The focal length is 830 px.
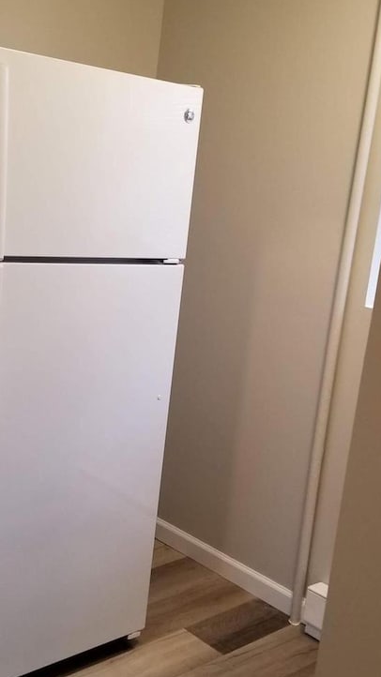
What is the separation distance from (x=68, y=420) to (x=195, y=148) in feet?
2.75

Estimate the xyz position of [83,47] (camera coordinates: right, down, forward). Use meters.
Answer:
(-0.39, -1.05, 3.00)

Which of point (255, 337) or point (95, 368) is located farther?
point (255, 337)

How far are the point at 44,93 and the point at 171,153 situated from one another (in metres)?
0.45

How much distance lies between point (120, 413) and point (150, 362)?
0.58ft

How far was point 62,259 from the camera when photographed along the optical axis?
7.02 feet

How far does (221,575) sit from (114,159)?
173 centimetres

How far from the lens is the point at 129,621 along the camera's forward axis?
259cm

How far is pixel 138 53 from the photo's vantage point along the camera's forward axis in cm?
322

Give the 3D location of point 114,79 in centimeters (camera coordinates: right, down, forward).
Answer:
(-20, -66, 213)

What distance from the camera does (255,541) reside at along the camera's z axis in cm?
306

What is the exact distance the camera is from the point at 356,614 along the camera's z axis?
3.41 feet

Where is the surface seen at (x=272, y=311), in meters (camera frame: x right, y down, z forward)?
(0.29, -0.09, 2.93)

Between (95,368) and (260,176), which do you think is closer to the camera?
(95,368)

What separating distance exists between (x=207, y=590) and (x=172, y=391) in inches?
30.5

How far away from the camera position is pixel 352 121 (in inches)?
105

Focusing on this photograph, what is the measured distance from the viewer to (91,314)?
88.2 inches

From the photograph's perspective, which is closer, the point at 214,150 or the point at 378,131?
the point at 378,131

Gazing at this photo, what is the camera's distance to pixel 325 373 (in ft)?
9.07

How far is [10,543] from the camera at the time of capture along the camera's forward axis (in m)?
2.19

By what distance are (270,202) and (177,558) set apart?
4.71ft
